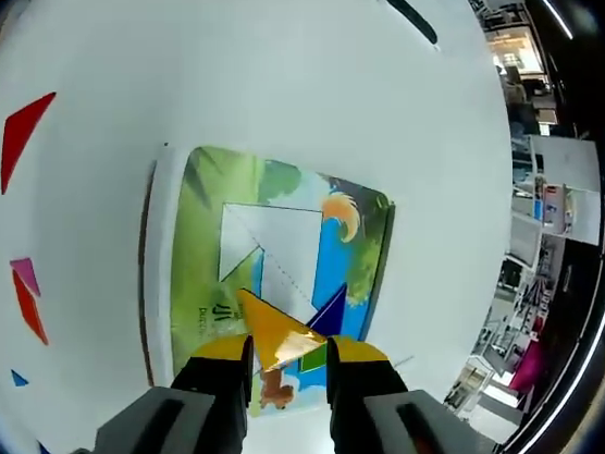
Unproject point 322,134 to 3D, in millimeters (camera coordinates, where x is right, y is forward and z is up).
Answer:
(16, 164, 70)

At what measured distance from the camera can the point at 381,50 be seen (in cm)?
18.4

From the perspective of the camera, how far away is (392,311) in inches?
9.41

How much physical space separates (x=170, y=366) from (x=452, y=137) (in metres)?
0.404

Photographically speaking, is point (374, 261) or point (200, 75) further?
point (374, 261)

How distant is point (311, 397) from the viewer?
6.58 inches

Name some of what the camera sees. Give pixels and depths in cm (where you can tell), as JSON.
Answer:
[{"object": "white table", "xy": [264, 66], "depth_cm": 13.4}, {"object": "yellow triangle", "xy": [278, 328], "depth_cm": 12.2}, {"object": "pattern sheet", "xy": [199, 230], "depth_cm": 11.3}, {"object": "red triangle", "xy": [23, 132]}]

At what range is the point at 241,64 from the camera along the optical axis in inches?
4.97

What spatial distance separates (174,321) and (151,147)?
0.104 metres

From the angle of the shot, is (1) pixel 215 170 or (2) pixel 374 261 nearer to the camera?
(1) pixel 215 170

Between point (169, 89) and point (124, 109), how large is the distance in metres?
0.031

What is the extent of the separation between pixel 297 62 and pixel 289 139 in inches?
2.64

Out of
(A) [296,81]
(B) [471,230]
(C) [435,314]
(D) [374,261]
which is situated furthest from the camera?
(B) [471,230]

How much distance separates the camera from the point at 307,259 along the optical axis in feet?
0.481

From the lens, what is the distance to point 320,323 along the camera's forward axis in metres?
0.159

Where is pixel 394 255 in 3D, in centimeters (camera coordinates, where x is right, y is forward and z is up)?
(9.5, 22.2, -2.9)

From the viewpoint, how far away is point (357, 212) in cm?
16.3

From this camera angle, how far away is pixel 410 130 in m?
0.214
